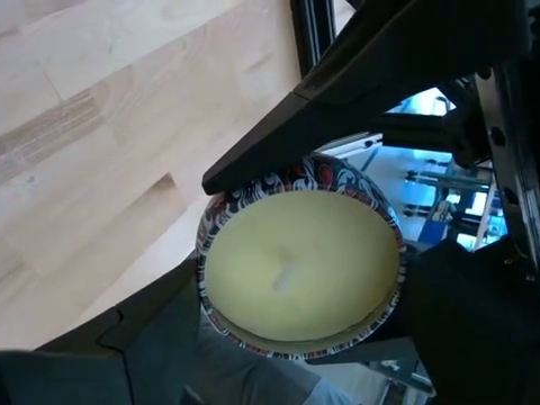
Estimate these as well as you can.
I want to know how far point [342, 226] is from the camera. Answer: 10.2 cm
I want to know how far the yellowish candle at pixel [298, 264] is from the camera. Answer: 10.8 cm
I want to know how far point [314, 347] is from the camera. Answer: 11.4 cm
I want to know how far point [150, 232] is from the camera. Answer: 32.1 cm
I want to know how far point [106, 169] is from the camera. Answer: 27.4 cm
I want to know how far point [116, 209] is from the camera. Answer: 28.7 cm
